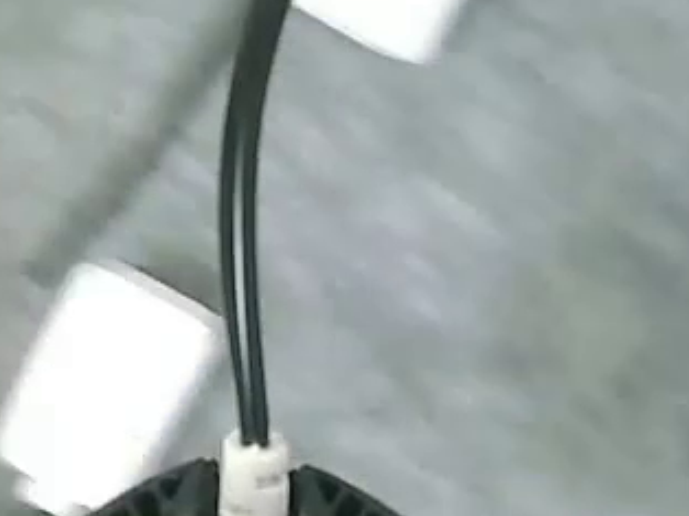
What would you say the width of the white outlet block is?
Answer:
Approx. 3.9 centimeters
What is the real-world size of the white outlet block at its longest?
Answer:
Approx. 6.0 centimeters
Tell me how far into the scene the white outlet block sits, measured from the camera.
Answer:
Approx. 22.9 centimeters
